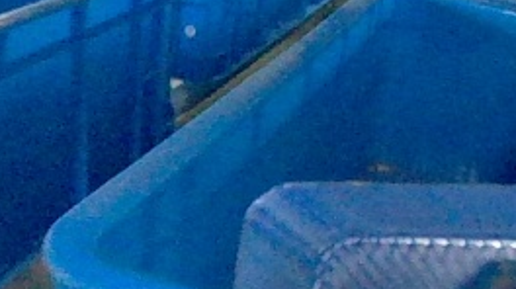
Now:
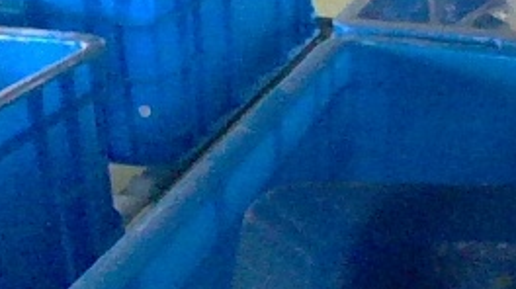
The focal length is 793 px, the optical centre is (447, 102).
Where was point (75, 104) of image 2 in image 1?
[162, 0]
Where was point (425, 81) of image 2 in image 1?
[453, 27]
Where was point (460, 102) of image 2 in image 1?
[480, 49]
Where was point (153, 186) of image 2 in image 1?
[188, 98]
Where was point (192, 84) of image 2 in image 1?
[232, 15]
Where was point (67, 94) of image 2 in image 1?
out of view
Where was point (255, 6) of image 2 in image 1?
out of view
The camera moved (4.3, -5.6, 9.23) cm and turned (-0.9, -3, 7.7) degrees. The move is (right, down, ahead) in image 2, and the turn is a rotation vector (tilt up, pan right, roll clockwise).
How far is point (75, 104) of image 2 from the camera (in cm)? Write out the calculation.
Match in image 1: (162, 0)
Lens distortion: small
Corrected for the turn = (162, 0) rotated by (0.9, 3, -7.7) degrees = (196, 25)
Parallax in x = 196 - 75 = 121 px
Pixels from centre = 196 - 447 = -251 px
Depth = (focal length * move right - pixels from centre * move ahead) / parallax = (793 * 4.3 - (-251) * 9.23) / 121 = (3409.9 - (-2316.73)) / 121 = 5726.63 / 121 = 47.3 cm
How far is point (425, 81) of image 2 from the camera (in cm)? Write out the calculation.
Match in image 1: (453, 27)
Lens distortion: small
Corrected for the turn = (453, 27) rotated by (0.9, 3, -7.7) degrees = (484, 11)
Parallax in y = 11 - 81 = -70 px
Pixels from centre = 11 - 102 = -91 px
Depth = (focal length * move down - pixels from centre * move ahead) / parallax = (793 * (-5.6) - (-91) * 9.23) / (-70) = (-4440.8 - (-839.93)) / (-70) = -3600.87 / (-70) = 51.4 cm
